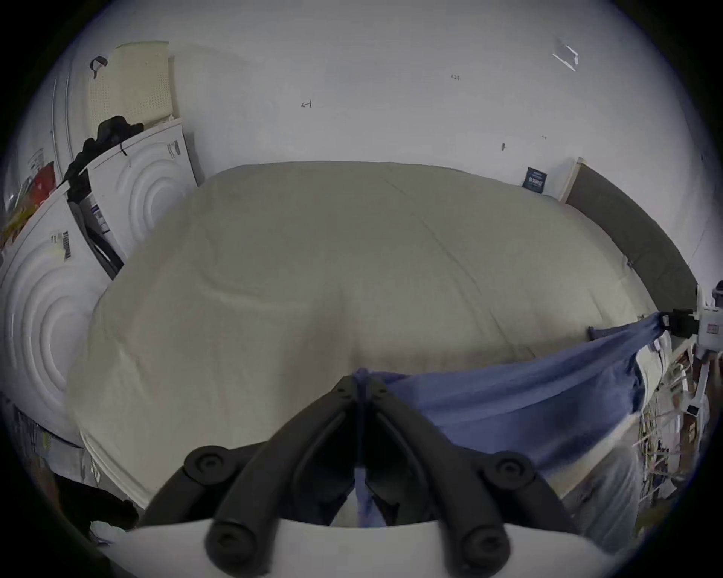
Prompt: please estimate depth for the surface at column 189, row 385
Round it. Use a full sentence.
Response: The surface at column 189, row 385 appears at a camera distance of 20 centimeters.

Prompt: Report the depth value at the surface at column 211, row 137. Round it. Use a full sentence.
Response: The estimated depth of the surface at column 211, row 137 from the camera is 72 centimeters.

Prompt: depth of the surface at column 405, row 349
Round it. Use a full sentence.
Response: By my estimate, the surface at column 405, row 349 is 26 centimeters from the camera.

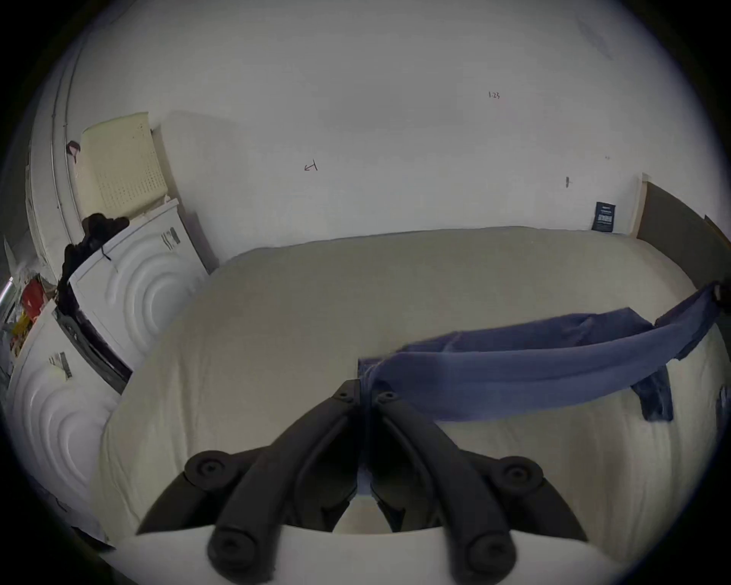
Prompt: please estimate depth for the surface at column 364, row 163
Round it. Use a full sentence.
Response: The surface at column 364, row 163 appears at a camera distance of 63 centimeters.

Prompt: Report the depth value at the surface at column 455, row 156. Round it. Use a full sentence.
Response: The estimated depth of the surface at column 455, row 156 from the camera is 57 centimeters.

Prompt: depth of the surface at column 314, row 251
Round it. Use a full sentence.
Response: By my estimate, the surface at column 314, row 251 is 69 centimeters from the camera.

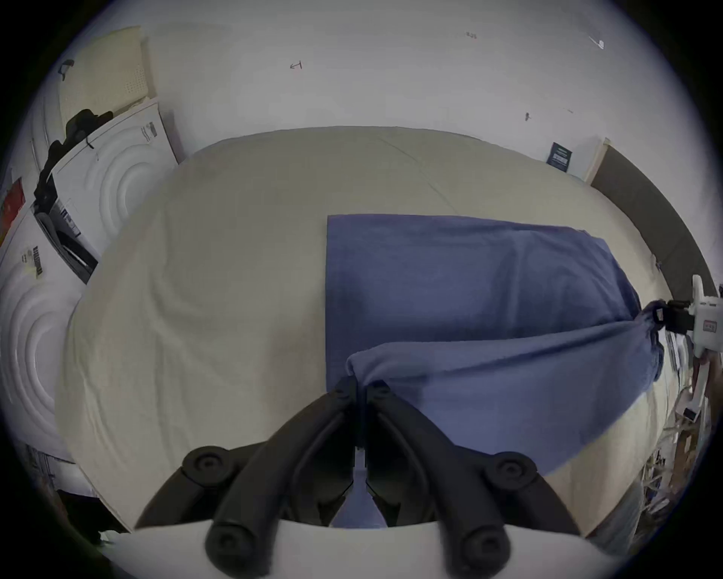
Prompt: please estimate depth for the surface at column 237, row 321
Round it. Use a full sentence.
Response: The surface at column 237, row 321 appears at a camera distance of 19 centimeters.

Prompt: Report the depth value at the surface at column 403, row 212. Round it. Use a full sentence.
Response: The estimated depth of the surface at column 403, row 212 from the camera is 28 centimeters.

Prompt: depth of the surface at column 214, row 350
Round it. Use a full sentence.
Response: By my estimate, the surface at column 214, row 350 is 17 centimeters from the camera.

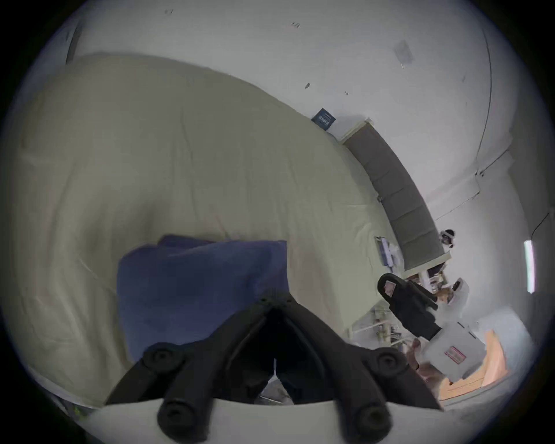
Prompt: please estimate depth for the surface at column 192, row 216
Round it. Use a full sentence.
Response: The surface at column 192, row 216 appears at a camera distance of 21 centimeters.

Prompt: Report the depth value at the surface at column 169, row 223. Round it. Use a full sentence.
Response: The estimated depth of the surface at column 169, row 223 from the camera is 19 centimeters.

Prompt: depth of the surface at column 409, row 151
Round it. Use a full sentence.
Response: By my estimate, the surface at column 409, row 151 is 151 centimeters from the camera.

